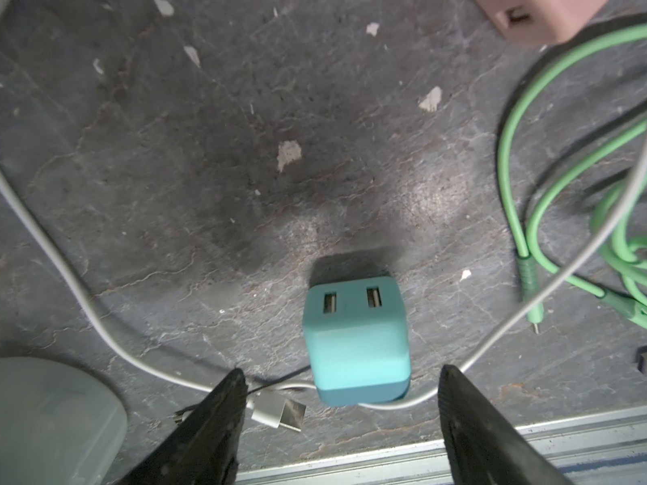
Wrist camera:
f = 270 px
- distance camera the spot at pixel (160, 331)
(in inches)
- 5.6 in
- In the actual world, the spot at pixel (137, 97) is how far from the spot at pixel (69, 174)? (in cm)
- 4.0 cm
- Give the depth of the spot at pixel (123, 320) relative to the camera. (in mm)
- 139 mm
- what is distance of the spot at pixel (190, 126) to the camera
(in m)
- 0.094 m
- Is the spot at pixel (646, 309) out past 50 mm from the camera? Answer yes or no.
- yes
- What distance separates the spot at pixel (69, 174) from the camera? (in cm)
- 10.4 cm
